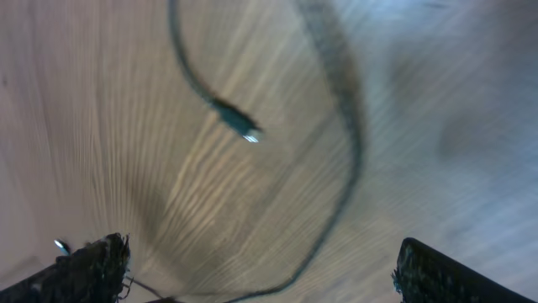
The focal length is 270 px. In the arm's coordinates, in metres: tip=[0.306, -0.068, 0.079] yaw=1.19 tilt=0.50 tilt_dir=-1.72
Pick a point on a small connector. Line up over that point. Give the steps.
Small connector: at (234, 118)
Where the gripper would land: (338, 141)
Gap right in the picture ≈ -0.074 m
Gap up in the picture ≈ -0.001 m
Picture right, in the arm's axes = (cos(yaw), sin(yaw)) = (cos(1.19), sin(1.19)) = (0.372, 0.928)
Picture up, in the arm's axes = (-sin(yaw), cos(yaw)) = (-0.928, 0.372)
Move = gap right × picture right + gap up × picture up = -0.074 × (0.372, 0.928) + (-0.001) × (-0.928, 0.372) = (-0.027, -0.069) m
New position = tip + move = (0.306, -0.068) + (-0.027, -0.069) = (0.279, -0.137) m
Distance to move = √((-0.027)² + (-0.069)²) = 0.074 m
Lined up to begin with (within 0.02 m)? 0.074 ≥ 0.02, so no
